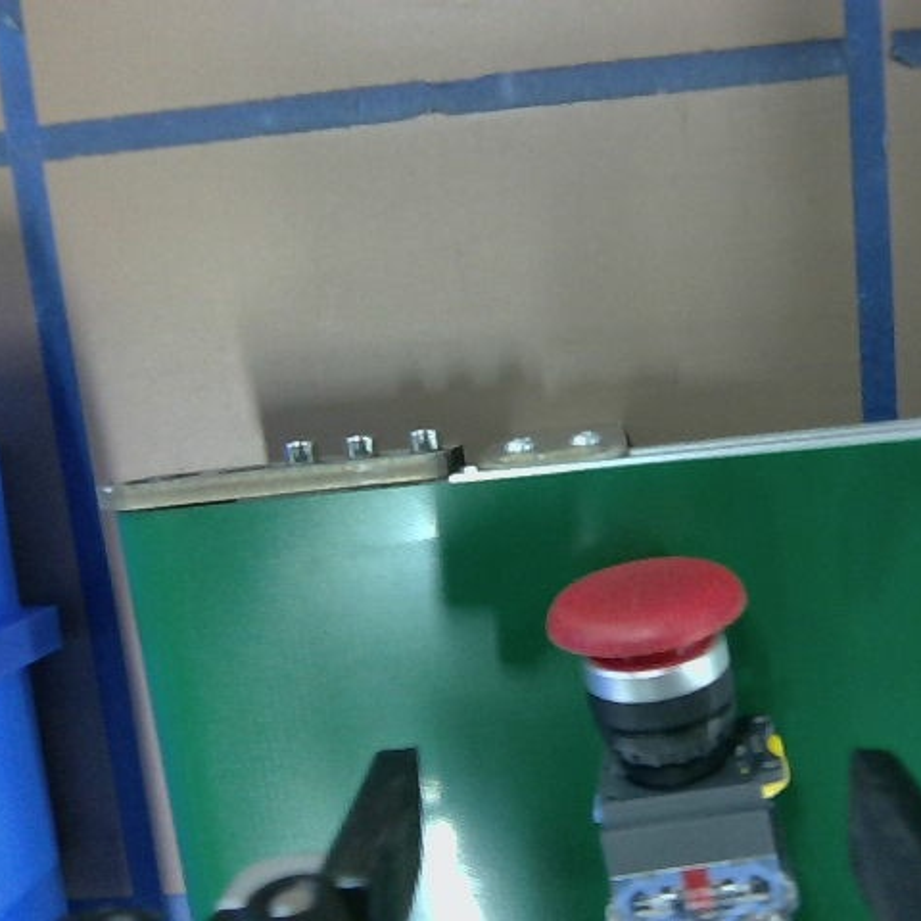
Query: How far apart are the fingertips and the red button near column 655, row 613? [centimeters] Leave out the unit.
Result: 3.2
